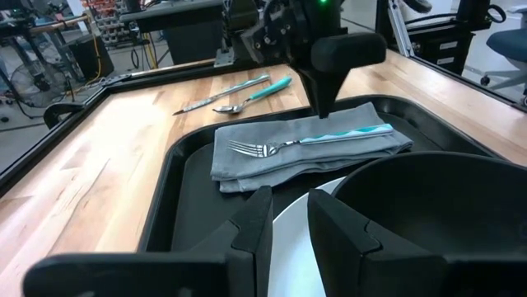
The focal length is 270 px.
Gripper pointing at the fork at (309, 142) with under 2.8 centimeters of offset from its axis? Write 1 for yes and 0 for no.
0
Tell me the gap between the fingertips and the grey cloth at (246, 161). I need it in centimeters. Tell me briefly.
Around 22 centimeters to the grey cloth at (246, 161).
